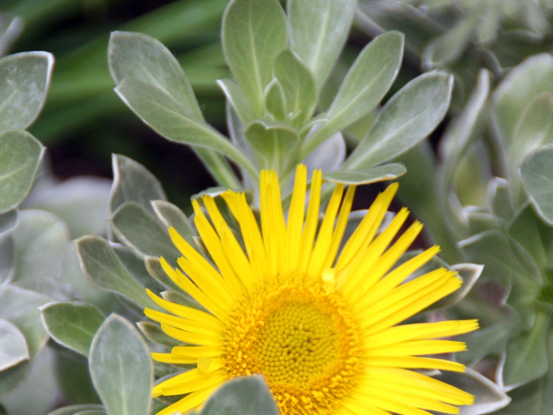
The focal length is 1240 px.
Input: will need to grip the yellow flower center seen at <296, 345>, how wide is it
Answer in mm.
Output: approx. 27 millimeters
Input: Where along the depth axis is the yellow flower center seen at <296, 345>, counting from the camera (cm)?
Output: approx. 24 centimeters
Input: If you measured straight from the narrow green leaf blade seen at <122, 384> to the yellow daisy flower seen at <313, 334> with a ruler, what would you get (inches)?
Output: approx. 2 inches
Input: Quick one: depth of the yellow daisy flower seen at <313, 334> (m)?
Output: approx. 0.24 meters
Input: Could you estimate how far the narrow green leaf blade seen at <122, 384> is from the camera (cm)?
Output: approx. 20 centimeters
